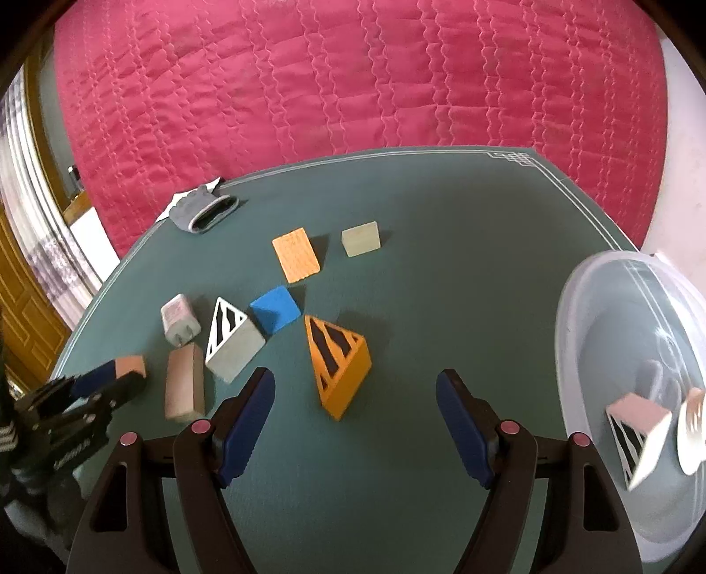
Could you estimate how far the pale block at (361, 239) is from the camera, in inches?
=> 8.8 inches, roughly.
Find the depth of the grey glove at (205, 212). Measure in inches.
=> 13.1 inches from the camera.
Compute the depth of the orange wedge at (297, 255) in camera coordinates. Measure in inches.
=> 8.8 inches.
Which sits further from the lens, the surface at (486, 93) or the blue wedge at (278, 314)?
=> The surface at (486, 93) is the farther one.
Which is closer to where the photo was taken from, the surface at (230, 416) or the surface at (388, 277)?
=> The surface at (230, 416) is closest.
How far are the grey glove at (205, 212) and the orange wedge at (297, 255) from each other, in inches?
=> That's roughly 8.4 inches.
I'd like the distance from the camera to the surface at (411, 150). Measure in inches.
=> About 16.1 inches.
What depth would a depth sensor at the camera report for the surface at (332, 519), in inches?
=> The camera is 4.0 inches from the surface at (332, 519).
